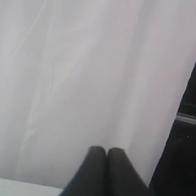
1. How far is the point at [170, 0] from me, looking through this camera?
76.1 cm.
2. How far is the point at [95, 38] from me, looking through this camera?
77.1 cm.
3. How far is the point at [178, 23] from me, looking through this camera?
78.4 cm.
